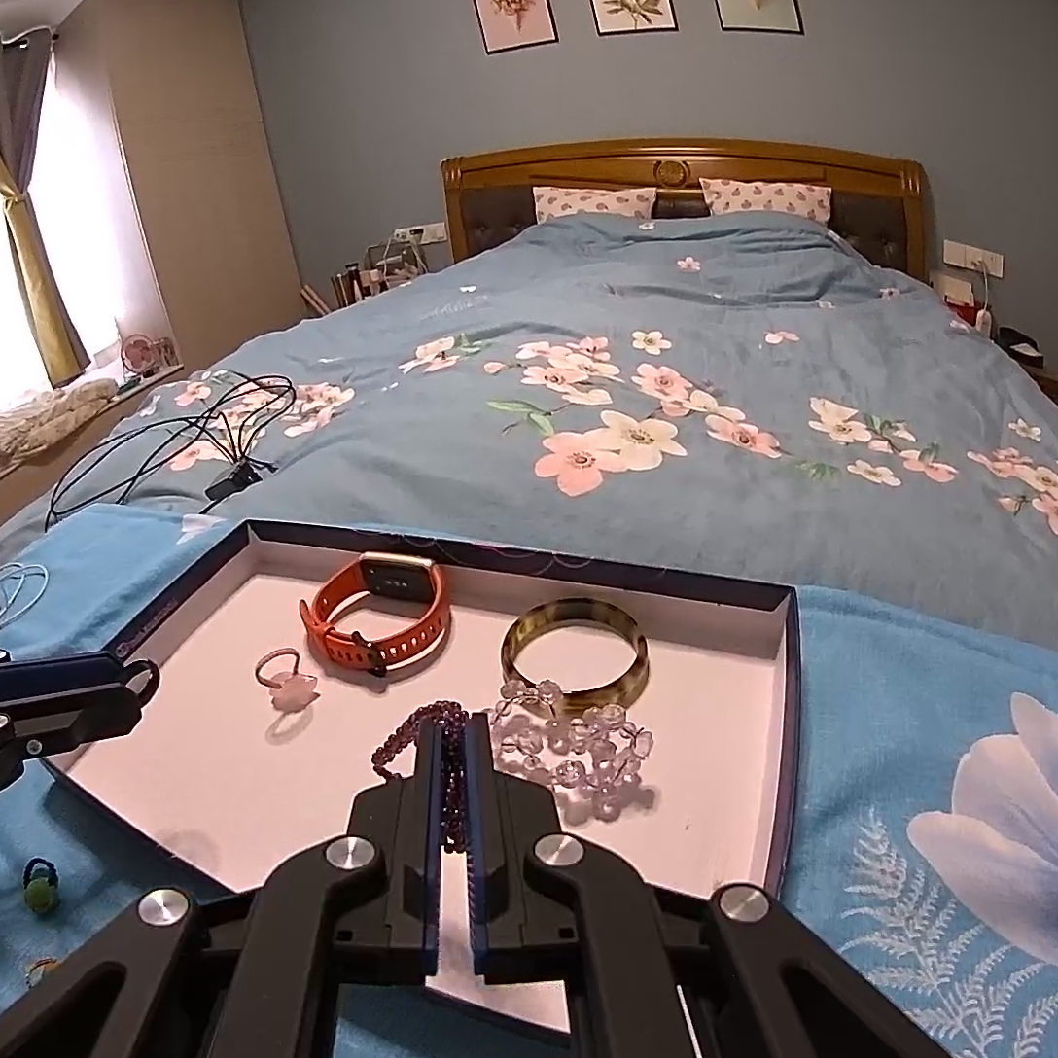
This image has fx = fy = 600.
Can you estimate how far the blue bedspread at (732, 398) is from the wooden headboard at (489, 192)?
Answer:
1.790 m
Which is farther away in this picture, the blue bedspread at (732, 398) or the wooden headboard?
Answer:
The wooden headboard
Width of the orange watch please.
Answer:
0.069 m
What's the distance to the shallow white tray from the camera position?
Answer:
0.227 m
